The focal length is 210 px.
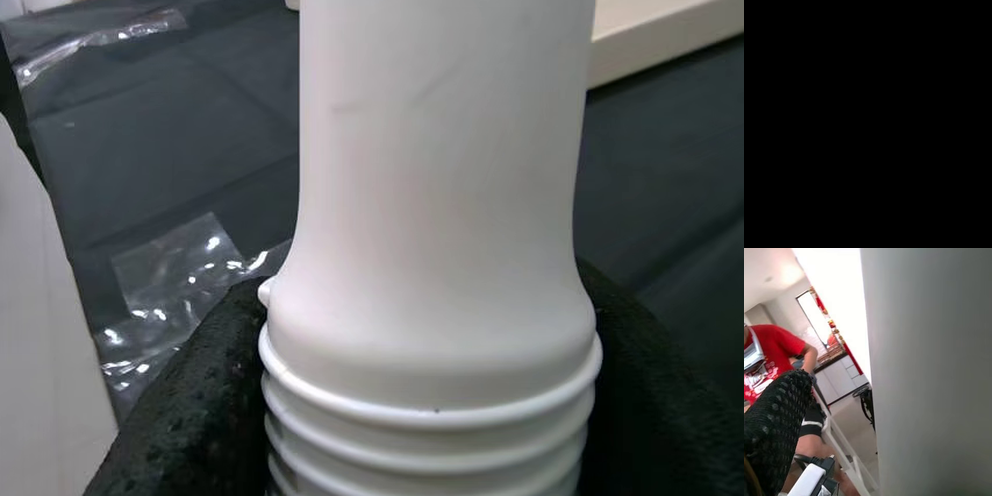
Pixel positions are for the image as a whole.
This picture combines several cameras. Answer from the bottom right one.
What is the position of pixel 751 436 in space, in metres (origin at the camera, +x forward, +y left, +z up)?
(0.063, 0.036, -0.020)

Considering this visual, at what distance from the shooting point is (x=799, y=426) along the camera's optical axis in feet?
0.260

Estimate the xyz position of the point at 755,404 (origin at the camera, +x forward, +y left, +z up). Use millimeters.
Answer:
(70, 39, -11)

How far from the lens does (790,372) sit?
88mm

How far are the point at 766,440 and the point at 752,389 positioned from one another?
3.454ft

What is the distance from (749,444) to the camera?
0.205ft

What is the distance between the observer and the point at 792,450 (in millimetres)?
72

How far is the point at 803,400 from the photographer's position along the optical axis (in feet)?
0.267

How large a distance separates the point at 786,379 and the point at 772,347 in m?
1.028

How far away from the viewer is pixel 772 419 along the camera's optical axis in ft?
0.214

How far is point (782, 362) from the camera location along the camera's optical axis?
1.026 meters

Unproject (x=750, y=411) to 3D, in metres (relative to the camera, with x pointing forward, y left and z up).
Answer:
(0.067, 0.039, -0.013)

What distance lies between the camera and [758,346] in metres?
0.951

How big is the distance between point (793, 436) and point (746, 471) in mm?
17

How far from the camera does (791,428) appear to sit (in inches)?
2.84

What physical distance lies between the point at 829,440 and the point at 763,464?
0.937m
